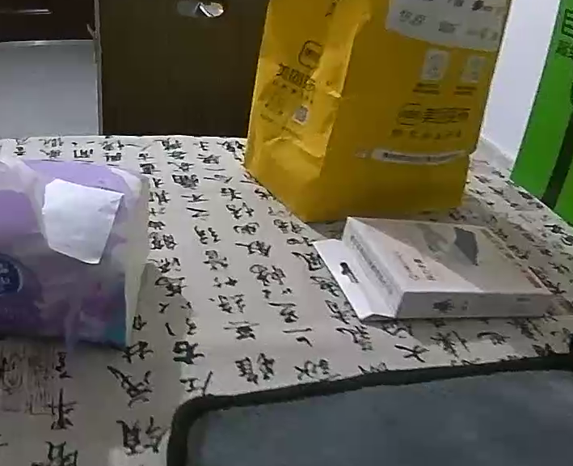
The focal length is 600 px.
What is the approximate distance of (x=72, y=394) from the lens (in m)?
0.266

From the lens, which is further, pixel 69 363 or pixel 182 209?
pixel 182 209

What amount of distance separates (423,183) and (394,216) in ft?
0.118

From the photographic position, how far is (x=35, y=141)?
53.7 centimetres

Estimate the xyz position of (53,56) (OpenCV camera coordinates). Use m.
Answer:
(-1.498, -1.240, 3.751)

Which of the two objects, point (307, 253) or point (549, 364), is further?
point (307, 253)

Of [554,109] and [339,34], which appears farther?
[554,109]

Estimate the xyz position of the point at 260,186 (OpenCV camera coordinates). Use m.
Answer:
(-0.021, -0.039, 0.512)

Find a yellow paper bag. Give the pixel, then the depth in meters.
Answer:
(390, 37), 0.396 meters

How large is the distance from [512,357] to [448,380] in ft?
0.247

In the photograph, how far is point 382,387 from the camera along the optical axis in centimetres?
29.6

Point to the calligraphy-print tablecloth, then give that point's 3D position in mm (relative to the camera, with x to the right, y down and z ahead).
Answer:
(35,409), at (-115, 80, 252)

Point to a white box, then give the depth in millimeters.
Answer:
(447,272), 390 millimeters

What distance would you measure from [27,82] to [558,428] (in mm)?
3455

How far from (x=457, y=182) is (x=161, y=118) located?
0.707 metres

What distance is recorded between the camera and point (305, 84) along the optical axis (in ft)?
1.511

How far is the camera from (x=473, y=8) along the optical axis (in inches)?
15.61

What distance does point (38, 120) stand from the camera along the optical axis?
265.4cm

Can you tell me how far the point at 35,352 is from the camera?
28.6cm

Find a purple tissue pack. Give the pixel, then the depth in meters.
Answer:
(18, 260), 0.267 meters

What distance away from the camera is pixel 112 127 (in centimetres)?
106.3
